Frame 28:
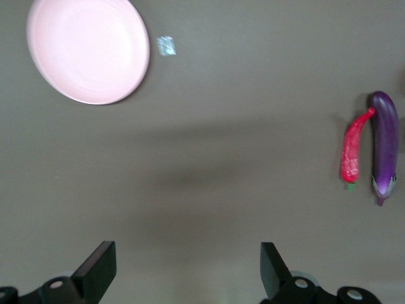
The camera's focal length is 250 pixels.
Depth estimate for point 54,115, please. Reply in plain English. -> It's 47.4 centimetres away.
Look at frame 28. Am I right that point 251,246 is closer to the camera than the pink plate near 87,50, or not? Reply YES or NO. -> NO
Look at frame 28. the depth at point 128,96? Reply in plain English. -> I'd say 46.7 centimetres.
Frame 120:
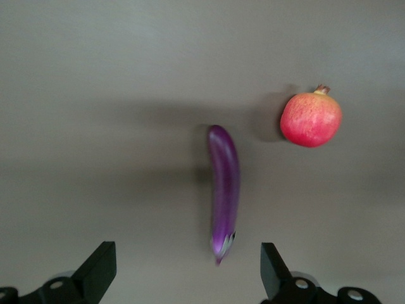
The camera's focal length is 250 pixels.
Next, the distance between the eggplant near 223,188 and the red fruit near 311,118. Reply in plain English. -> Looks like 15.5 centimetres.
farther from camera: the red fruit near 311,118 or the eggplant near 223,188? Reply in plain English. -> The eggplant.
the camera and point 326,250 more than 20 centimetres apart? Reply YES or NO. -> YES
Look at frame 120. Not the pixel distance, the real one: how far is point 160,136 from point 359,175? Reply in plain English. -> Around 35.2 centimetres.
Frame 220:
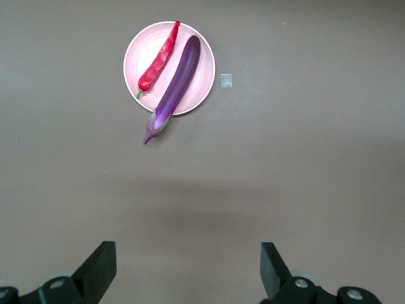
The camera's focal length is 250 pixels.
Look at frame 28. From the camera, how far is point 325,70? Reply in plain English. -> I'd say 46.4 centimetres.
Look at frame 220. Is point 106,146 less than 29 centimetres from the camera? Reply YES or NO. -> NO
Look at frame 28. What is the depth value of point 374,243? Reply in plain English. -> Estimated at 57.3 centimetres.
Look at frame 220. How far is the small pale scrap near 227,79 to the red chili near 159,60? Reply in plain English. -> About 15.6 centimetres apart.
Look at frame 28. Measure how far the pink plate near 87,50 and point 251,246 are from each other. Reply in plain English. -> 52.8 centimetres or so.
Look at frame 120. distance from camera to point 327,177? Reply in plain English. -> Close to 42.3 centimetres.
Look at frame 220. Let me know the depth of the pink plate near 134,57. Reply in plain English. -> Approximately 53.7 centimetres.
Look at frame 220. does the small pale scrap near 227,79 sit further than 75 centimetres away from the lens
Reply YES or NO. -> NO
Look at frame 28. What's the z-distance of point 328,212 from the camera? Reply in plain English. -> I'd estimate 54.7 centimetres.
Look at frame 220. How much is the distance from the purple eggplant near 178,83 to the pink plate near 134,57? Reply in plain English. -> Close to 12.1 centimetres.
